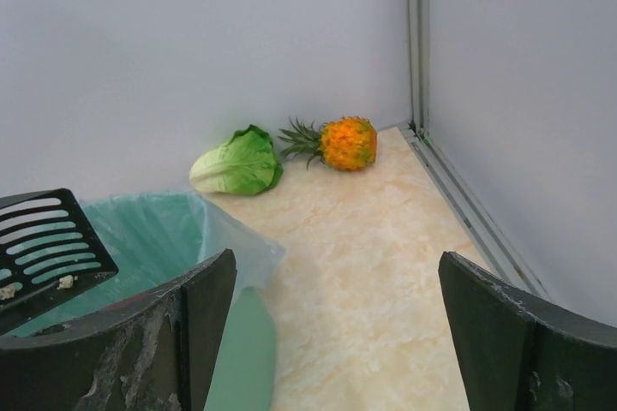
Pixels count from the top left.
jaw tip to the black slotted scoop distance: 0.287 m
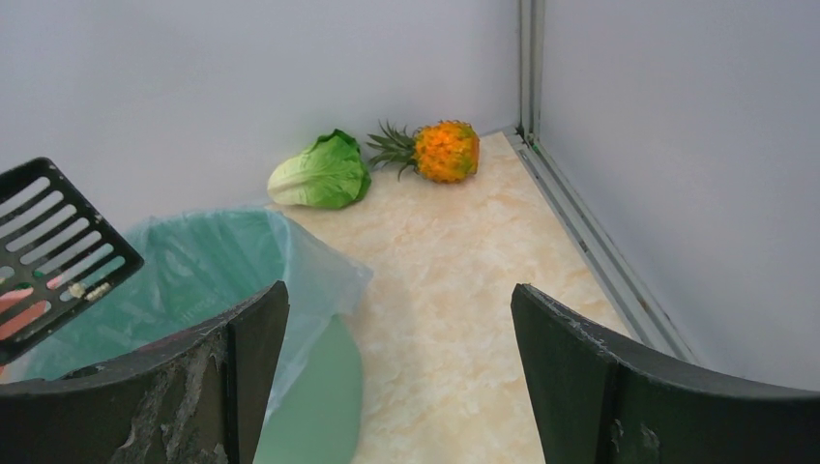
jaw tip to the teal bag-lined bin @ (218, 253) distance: 0.330 m
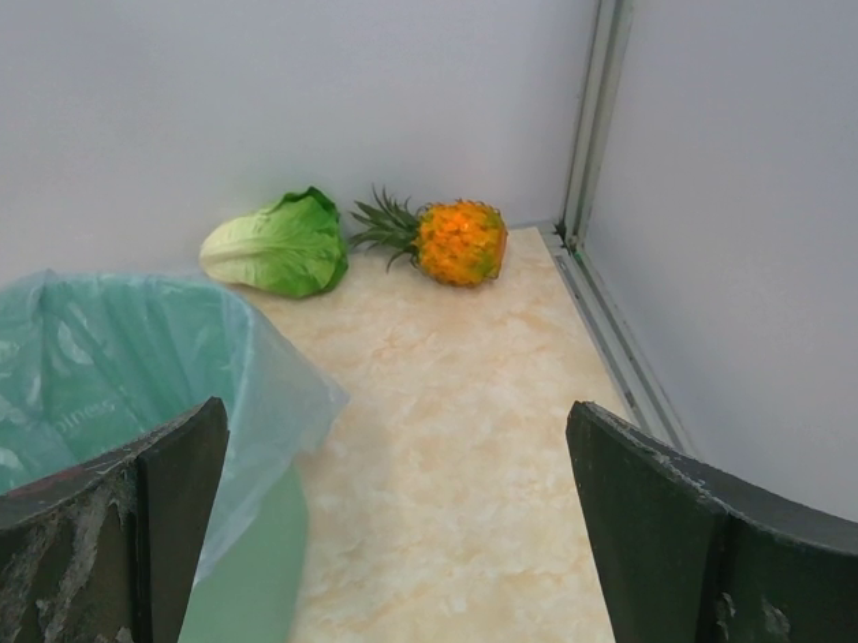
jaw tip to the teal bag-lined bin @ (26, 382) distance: 0.347 m
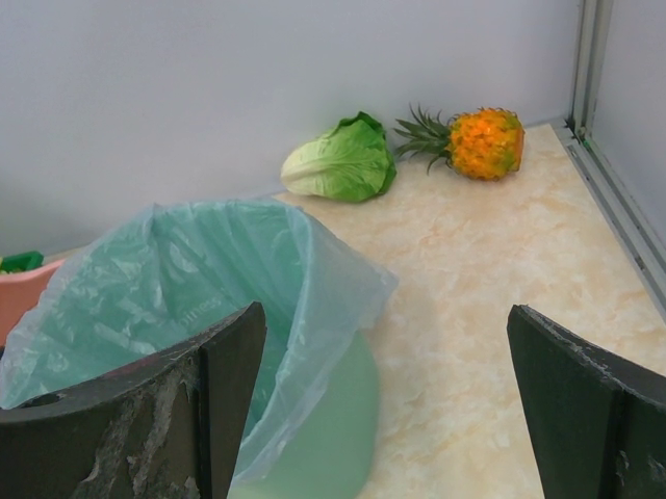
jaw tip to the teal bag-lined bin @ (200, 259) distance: 0.310 m
